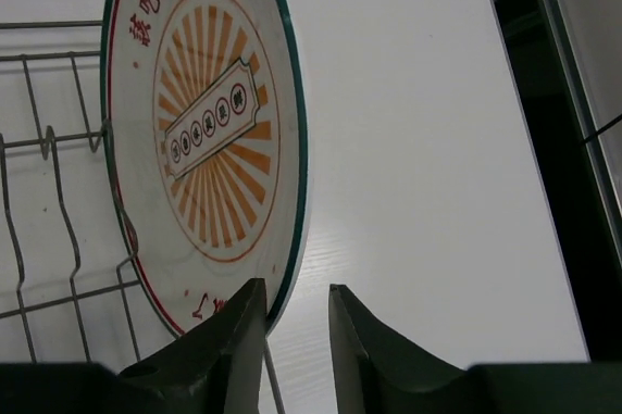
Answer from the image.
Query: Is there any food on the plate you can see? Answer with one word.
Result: No
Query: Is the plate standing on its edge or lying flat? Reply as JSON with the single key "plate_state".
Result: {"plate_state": "standing on its edge"}
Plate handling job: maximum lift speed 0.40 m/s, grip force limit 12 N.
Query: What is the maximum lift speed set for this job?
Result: 0.40 m/s
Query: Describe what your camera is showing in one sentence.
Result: A round white plate with a dark green rim and an orange sunburst design stands in a wire rack on a white surface, with the tips of two dark gripper fingers near it.
Query: Is the white plate at [208, 129] on the gripper's right or left side?
Result: left
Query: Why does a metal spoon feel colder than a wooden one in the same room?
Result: Metal conducts heat away from your hand faster than wood does.
Query: How far forward of the tool tip is the white plate at [208, 129], along the tool axis? Answer in inches.
Result: 2.8
